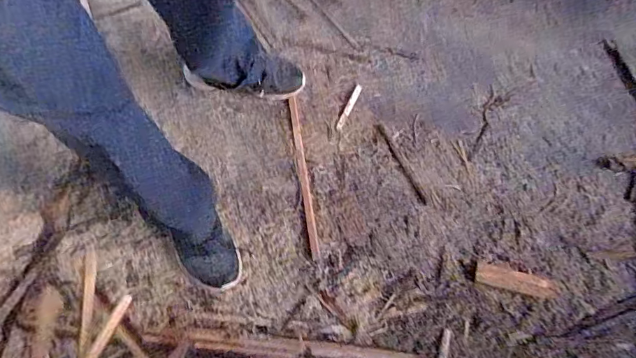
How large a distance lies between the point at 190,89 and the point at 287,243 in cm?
43.8

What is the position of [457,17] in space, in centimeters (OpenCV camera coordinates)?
(38.0, -43.8, 117.6)

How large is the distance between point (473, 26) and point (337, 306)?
830 mm

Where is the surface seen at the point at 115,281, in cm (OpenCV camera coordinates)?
(-37.6, 19.2, 82.9)

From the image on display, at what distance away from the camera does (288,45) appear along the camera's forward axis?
1098mm

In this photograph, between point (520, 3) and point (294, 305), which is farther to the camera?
point (520, 3)

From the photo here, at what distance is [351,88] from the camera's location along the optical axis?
1.044 meters

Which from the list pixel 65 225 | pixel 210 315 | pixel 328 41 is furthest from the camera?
pixel 328 41

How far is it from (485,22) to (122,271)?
107.4 cm

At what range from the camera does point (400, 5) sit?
117.2 centimetres

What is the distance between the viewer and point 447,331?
2.611 ft

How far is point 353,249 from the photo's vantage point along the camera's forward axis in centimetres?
87.3

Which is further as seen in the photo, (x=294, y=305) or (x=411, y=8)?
(x=411, y=8)

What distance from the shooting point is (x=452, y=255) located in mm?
866

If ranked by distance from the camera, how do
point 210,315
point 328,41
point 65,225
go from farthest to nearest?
point 328,41 → point 65,225 → point 210,315

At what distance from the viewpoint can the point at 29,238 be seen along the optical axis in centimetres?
86.3

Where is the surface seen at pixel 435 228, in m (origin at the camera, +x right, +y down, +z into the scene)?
(0.247, 0.103, 0.895)

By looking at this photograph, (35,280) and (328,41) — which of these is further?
(328,41)

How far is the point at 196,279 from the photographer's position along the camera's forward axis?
83.1 centimetres

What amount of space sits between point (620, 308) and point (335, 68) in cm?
79.6

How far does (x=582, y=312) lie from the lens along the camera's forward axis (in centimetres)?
79.9

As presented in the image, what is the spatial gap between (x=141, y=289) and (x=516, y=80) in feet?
3.139

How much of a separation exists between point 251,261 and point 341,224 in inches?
7.66
